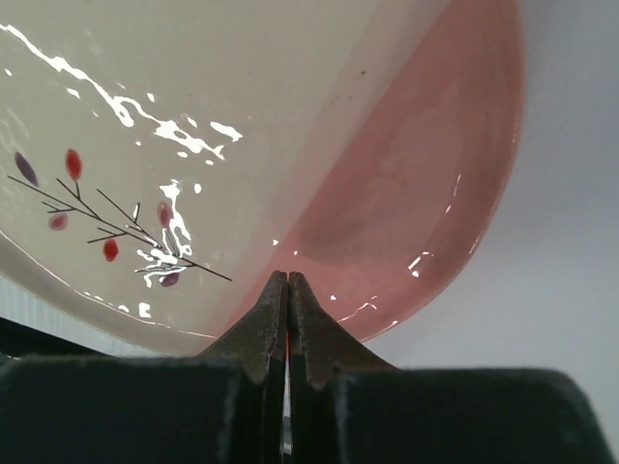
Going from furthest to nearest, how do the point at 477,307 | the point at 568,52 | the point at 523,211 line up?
1. the point at 477,307
2. the point at 523,211
3. the point at 568,52

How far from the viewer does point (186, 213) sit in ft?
0.508

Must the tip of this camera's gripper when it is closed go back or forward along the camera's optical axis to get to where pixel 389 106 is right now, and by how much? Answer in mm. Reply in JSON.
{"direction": "back", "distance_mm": 25}

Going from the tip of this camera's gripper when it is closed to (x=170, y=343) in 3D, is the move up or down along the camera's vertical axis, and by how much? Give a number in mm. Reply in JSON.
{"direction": "down", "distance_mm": 37}

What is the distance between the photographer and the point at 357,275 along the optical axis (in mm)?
166

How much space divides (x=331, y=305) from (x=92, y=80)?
0.120m

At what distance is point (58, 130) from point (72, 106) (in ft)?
0.039

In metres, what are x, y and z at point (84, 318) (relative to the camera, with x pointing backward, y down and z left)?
(-0.190, 0.041, 0.105)

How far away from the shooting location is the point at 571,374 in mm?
200

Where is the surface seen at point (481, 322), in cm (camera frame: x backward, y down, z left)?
(-18.3, 3.9, -7.4)

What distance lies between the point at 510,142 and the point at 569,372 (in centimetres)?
13.3

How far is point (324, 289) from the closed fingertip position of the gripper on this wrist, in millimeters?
27

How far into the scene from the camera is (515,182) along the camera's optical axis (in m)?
0.136

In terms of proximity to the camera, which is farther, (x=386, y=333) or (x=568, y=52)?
(x=386, y=333)

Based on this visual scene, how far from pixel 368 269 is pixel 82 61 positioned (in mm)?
121

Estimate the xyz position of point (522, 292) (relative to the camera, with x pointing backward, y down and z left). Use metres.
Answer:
(-0.170, 0.024, -0.085)

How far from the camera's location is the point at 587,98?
0.118 m

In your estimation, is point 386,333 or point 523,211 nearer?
point 523,211

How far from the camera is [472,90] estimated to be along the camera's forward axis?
0.391 feet

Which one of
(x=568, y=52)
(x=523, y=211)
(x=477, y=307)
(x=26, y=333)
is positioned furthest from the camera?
(x=26, y=333)

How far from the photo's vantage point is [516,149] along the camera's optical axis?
5.07 inches

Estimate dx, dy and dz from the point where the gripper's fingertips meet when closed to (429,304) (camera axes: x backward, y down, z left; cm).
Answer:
(-2.9, 1.3, -5.8)

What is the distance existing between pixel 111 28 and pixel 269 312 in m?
0.094

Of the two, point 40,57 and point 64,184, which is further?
point 64,184

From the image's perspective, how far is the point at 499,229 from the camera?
0.148 metres

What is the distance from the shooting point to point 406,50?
11.5 cm

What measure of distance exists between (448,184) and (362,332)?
0.252 feet
